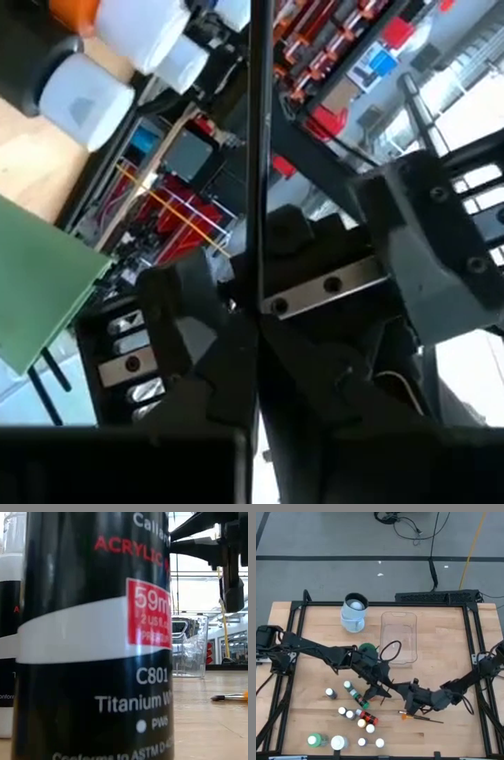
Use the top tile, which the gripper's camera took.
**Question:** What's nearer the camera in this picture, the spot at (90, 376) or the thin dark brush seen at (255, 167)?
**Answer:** thin dark brush seen at (255, 167)

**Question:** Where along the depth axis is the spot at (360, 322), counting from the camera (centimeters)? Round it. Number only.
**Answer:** 17

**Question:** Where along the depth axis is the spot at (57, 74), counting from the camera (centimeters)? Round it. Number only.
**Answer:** 14

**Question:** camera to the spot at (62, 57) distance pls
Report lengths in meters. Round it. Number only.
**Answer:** 0.14

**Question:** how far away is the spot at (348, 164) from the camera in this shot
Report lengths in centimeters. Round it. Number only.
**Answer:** 55

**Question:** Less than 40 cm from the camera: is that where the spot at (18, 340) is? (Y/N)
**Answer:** Y

